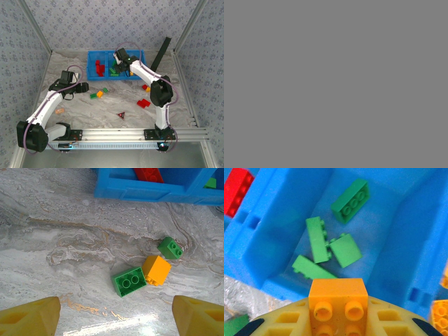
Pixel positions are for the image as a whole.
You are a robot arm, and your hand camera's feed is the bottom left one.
How far to the left or right of where the gripper is pointing is the orange block at (157, 270)? Write numbers in words. Sixty-seven millimetres right.
Do you know how far the fingertips are from the green brick at (129, 281)? Write numbers in words. One hundred twenty-four millimetres.
How far does the TCP still need to travel forward to reach the level of the orange block at (157, 270)? Write numbers in words. One hundred seventeen millimetres.
